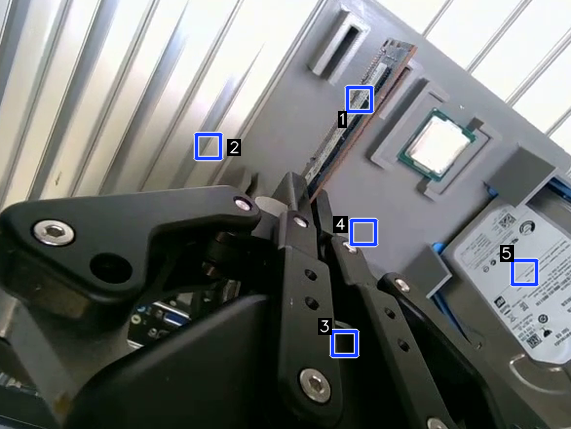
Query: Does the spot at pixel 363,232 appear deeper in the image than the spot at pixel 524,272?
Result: yes
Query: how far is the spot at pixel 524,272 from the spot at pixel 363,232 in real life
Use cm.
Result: 10.5
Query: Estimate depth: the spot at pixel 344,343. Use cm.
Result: 8.5
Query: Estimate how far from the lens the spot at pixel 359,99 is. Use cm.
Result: 14.1
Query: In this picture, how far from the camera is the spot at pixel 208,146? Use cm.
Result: 25.4
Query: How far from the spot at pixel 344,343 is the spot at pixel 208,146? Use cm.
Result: 19.5
